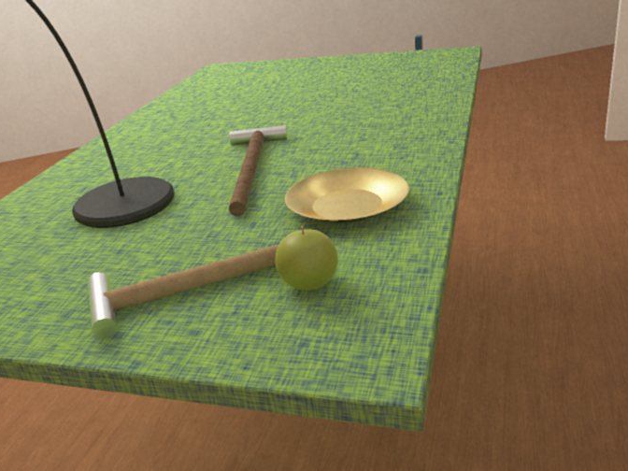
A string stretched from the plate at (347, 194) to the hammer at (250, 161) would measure 205 millimeters.
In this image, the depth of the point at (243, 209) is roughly 935 millimeters.
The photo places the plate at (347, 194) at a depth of 957 millimeters.
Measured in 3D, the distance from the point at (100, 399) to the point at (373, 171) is 1034 millimeters.
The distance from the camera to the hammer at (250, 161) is 1072 millimeters.
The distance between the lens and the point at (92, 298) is 732 millimeters.
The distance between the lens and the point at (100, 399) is 1602 millimeters.
